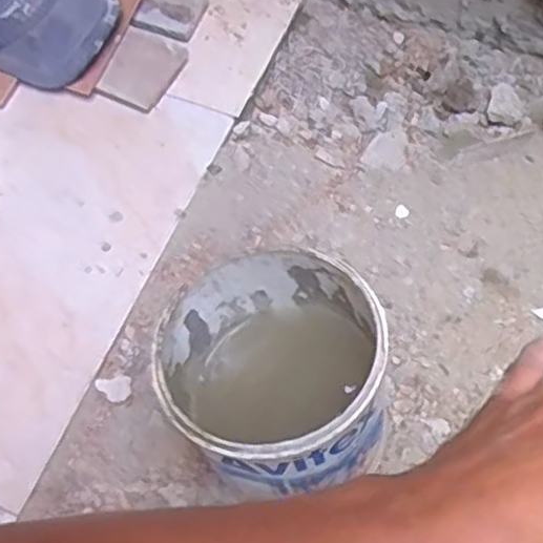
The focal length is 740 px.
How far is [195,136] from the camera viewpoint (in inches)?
34.73

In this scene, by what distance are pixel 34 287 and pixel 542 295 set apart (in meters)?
0.527

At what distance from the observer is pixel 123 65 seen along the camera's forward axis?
2.917 feet

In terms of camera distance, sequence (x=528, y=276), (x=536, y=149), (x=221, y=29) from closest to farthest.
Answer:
(x=528, y=276), (x=536, y=149), (x=221, y=29)

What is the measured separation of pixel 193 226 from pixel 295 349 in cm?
17.8

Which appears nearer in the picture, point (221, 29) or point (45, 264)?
point (45, 264)

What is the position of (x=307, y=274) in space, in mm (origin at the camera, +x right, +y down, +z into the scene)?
(32, 3, 639)

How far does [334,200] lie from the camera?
2.765ft

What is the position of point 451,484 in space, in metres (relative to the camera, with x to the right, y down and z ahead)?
(0.065, 0.077, 0.260)

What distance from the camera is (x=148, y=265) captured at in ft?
2.671

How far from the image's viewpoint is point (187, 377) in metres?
0.660

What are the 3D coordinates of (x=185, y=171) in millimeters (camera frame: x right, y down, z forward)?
(-94, -111, 857)

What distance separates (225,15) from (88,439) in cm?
53.0

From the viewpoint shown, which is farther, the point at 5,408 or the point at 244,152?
the point at 244,152

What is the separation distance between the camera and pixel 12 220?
0.837 m

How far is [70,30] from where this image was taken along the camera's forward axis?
87.0cm

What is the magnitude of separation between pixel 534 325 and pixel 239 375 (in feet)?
1.008

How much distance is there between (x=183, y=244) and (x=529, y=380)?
0.554 meters

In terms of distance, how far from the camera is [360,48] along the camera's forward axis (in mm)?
923

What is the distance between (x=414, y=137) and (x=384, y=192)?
85 millimetres

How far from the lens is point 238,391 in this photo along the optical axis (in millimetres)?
766

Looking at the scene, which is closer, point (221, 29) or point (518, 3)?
point (518, 3)

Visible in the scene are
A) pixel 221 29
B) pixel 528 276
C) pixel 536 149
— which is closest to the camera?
pixel 528 276
